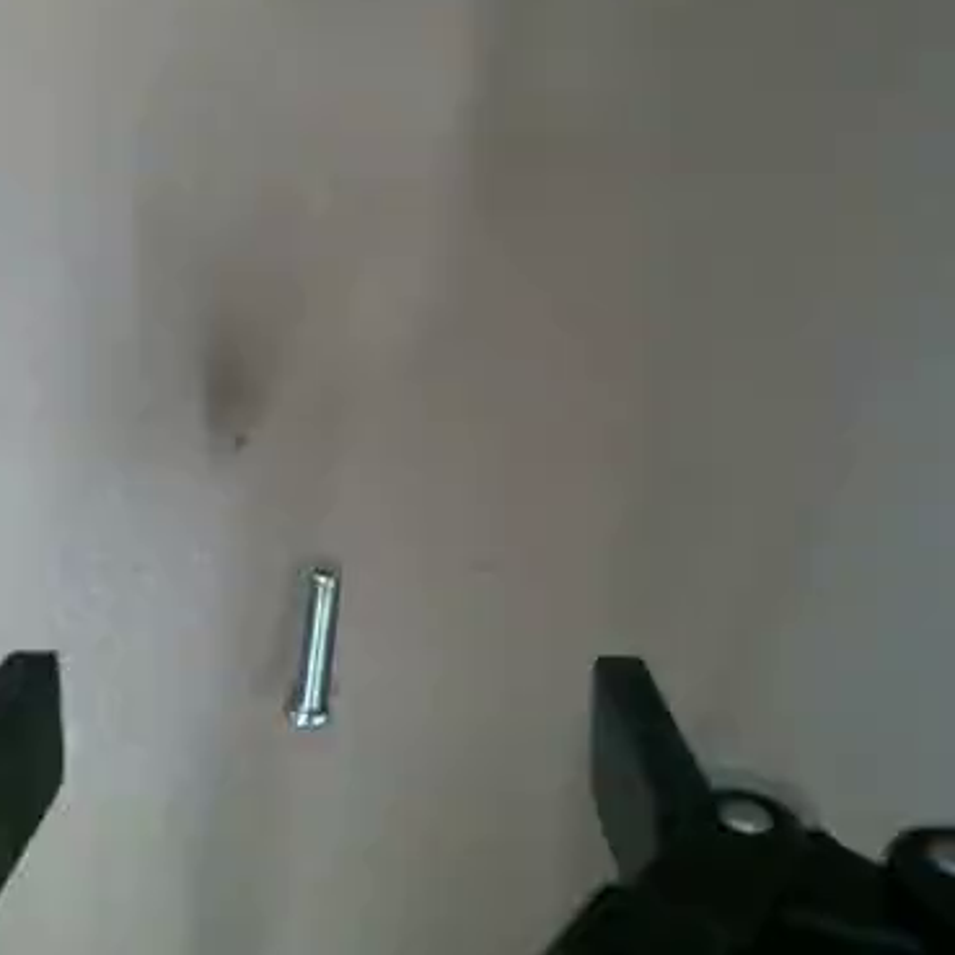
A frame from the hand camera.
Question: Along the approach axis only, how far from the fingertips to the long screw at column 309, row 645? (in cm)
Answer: 5.6 cm.

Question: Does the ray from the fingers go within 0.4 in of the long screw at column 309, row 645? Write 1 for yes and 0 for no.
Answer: 0

